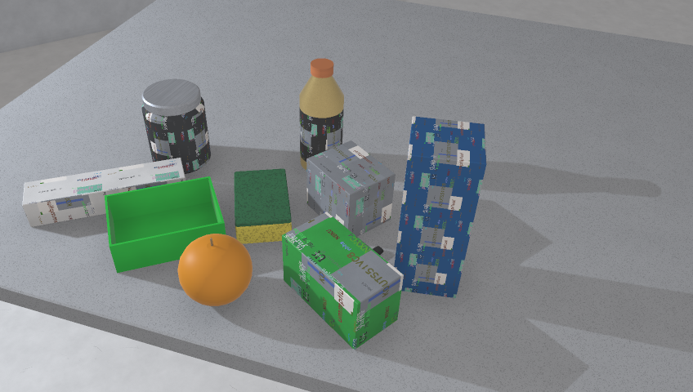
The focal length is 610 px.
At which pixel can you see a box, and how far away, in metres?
[350, 187], 0.725 metres

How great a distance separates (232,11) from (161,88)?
20.88 inches

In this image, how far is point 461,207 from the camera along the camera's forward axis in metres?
0.613

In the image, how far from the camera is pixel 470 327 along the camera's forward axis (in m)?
0.667

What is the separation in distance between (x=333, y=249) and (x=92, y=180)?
34.7 cm

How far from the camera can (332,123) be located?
0.819 metres

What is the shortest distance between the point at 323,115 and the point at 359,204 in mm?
144

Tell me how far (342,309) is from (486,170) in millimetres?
373

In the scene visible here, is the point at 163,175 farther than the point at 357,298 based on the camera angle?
Yes

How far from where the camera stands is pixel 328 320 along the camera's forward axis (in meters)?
0.659

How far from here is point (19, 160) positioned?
868mm

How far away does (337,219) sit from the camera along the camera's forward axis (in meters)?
0.761

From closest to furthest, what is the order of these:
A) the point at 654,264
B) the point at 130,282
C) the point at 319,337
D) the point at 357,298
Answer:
the point at 357,298 → the point at 319,337 → the point at 130,282 → the point at 654,264

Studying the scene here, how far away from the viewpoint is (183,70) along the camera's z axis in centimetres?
108.5

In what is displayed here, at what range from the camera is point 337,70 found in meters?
1.106

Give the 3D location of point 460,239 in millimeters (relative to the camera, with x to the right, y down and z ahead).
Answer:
(120, 46, 640)

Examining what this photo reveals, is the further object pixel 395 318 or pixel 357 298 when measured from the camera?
pixel 395 318

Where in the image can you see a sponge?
(261, 206)

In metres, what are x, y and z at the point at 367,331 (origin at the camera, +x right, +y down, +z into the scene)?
(0.022, 0.142, 0.637)
